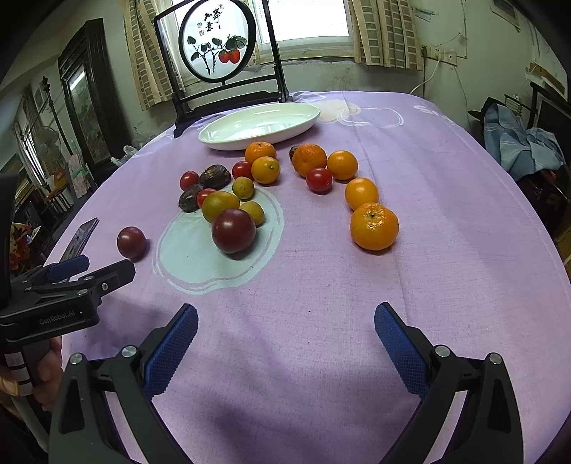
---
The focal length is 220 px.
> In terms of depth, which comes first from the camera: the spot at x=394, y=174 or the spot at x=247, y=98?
The spot at x=394, y=174
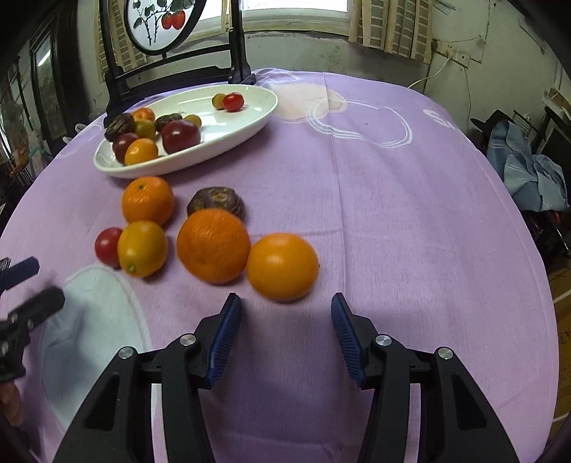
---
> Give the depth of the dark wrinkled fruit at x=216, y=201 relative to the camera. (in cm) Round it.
15 centimeters
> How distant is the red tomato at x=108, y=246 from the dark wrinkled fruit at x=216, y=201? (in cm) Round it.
9 centimeters
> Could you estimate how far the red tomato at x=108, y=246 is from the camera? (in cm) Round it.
12 centimeters
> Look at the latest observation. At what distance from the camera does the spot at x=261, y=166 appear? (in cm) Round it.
20 centimeters
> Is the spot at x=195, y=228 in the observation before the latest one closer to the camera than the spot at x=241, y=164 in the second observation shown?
No
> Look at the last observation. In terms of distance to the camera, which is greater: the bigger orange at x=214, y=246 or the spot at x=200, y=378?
The bigger orange at x=214, y=246
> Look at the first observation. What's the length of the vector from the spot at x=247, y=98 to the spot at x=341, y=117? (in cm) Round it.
30 centimeters
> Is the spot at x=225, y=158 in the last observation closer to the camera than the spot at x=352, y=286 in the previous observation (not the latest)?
No
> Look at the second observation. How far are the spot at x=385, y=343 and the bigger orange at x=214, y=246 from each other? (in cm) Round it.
9 centimeters
